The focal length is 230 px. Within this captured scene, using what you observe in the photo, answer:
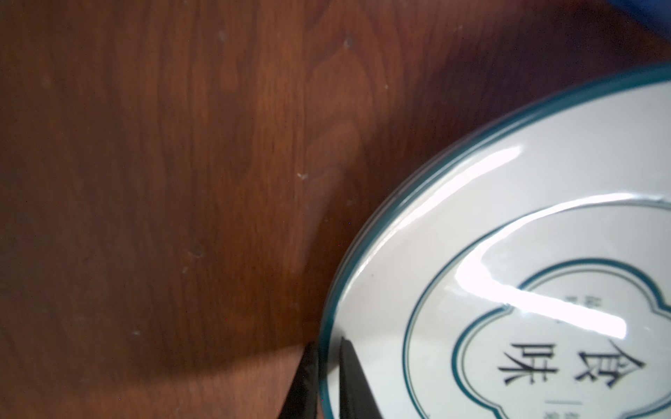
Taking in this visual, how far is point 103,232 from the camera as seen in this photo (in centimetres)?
7.5

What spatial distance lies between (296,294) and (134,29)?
0.300ft

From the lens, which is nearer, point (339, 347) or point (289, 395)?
point (289, 395)

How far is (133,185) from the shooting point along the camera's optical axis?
0.240ft

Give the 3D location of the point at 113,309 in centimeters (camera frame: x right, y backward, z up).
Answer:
(-7.5, -8.1, -3.0)

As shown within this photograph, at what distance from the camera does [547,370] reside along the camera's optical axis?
9.9cm

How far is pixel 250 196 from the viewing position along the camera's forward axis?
81 millimetres

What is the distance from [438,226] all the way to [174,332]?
10.4cm

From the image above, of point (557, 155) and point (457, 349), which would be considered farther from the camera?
point (457, 349)

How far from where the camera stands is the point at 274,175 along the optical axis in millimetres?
81

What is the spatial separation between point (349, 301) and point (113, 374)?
3.62 inches

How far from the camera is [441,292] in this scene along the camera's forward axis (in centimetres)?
9.1

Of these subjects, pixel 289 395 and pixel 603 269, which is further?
pixel 603 269

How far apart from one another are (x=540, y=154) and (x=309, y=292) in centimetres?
9.2

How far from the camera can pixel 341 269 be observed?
85 mm

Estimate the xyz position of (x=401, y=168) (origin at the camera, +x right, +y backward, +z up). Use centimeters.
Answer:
(2.7, -9.0, 1.8)

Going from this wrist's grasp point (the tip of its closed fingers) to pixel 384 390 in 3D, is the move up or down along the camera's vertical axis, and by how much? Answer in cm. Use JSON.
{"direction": "down", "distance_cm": 2.0}

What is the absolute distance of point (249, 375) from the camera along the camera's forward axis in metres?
0.100

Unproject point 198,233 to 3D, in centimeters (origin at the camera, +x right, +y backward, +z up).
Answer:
(-4.5, -8.1, -0.5)

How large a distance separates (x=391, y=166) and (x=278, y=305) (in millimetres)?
68

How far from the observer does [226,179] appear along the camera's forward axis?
0.257 feet

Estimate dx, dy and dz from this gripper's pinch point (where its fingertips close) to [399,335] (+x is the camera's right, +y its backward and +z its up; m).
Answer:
(0.029, 0.000, 0.007)

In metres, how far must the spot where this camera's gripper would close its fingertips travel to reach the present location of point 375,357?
0.020

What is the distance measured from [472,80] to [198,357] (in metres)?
0.145

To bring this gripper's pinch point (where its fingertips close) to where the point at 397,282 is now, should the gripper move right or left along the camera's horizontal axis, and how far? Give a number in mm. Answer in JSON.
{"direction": "right", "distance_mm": 26}
